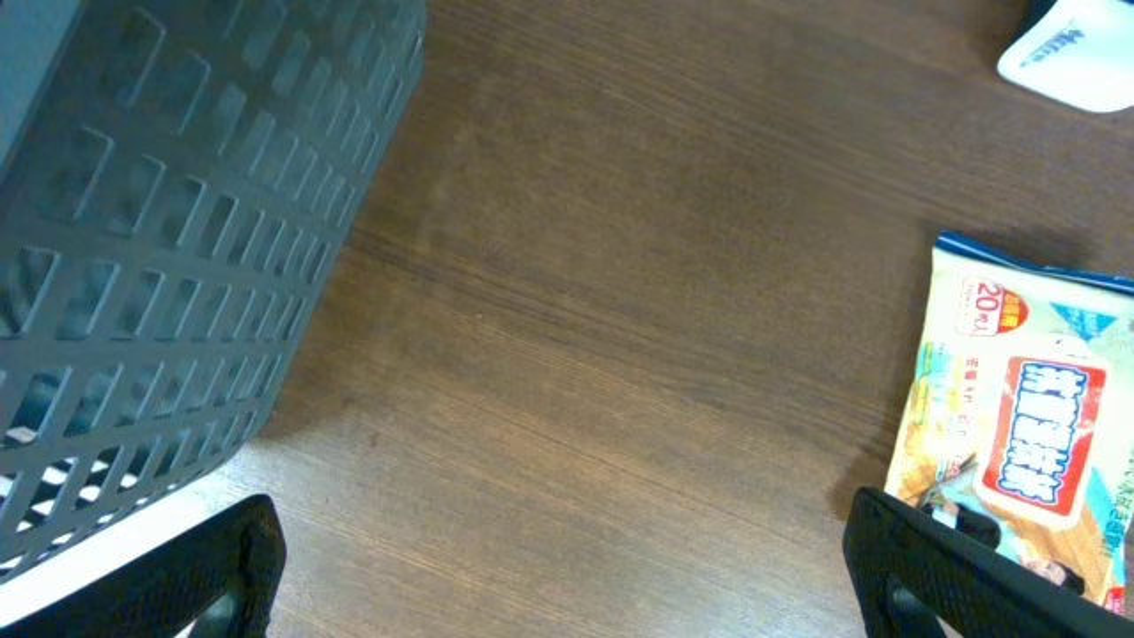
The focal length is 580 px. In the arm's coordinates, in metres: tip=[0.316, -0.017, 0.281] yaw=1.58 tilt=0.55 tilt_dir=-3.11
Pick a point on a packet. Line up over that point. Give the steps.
Packet: pixel (1014, 451)
Where the gripper would land: (570, 412)
Offset right in the image ≈ 0.278 m
Offset up in the image ≈ -0.021 m
Image right, in the arm's axes = (cos(yaw), sin(yaw)) = (cos(1.58), sin(1.58)) = (-0.009, 1.000)
Image up, in the arm's axes = (-sin(yaw), cos(yaw)) = (-1.000, -0.009)
Move = offset right × image right + offset up × image up = 0.278 × (-0.009, 1.000) + (-0.021) × (-1.000, -0.009) = (0.018, 0.278) m
Target = tip + move = (0.316, -0.017) + (0.018, 0.278) = (0.334, 0.261) m
Distance to move = √(0.018² + 0.278²) = 0.279 m
Lined up before the move (within 0.02 m)? 0.279 ≥ 0.02, so no
